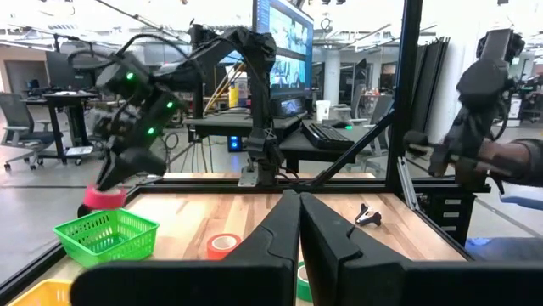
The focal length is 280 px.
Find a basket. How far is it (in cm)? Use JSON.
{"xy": [112, 235], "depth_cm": 52.6}
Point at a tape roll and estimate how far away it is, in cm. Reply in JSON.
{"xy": [223, 242], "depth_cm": 53.0}
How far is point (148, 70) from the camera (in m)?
0.465
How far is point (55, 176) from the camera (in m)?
3.112
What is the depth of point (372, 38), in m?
4.207
